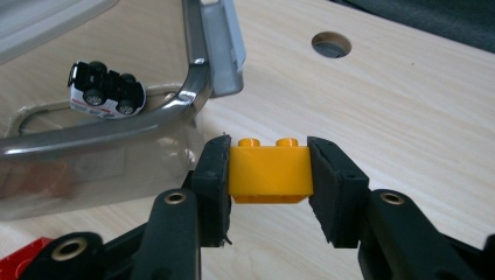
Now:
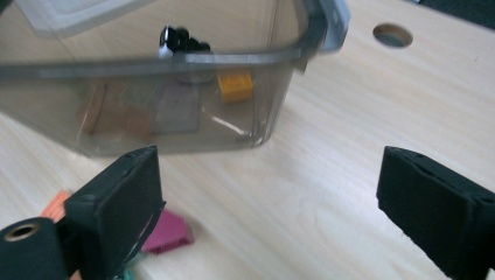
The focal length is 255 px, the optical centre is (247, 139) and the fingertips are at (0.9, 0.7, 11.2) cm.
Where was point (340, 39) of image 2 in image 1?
[238, 80]
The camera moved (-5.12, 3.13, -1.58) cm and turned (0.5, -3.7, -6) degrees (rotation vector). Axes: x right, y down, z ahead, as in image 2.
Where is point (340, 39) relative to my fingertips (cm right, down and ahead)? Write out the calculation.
In image 1: (238, 80)
Lens distortion: small
Corrected for the turn = (238, 80) rotated by (-0.5, 3.7, 6) degrees = (261, 83)
Parallax in x = 261 - 340 = -79 px
Pixels from centre = 261 - 247 = 14 px
Depth = (focal length · move right - pixels from centre · move ahead) / parallax = (255 · (-5.12) - 14 · (-1.58)) / (-79) = (-1305.6 - (-22.12)) / (-79) = -1283.48 / (-79) = 16.2 cm
Right of the camera = (x - centre x) · depth / focal length = (340 - 247) · 16.2 / 255 = 5.9 cm
Down from the camera = (y - centre y) · depth / focal length = (39 - 139) · 16.2 / 255 = -6.4 cm
From the fingertips = (right, down, depth) - fingertips = (5.9, -6.4, 16.2) - (0.9, 0.7, 11.2) = (5.0, -7.1, 5.0) cm
Would the fingertips close on that exact spot? no
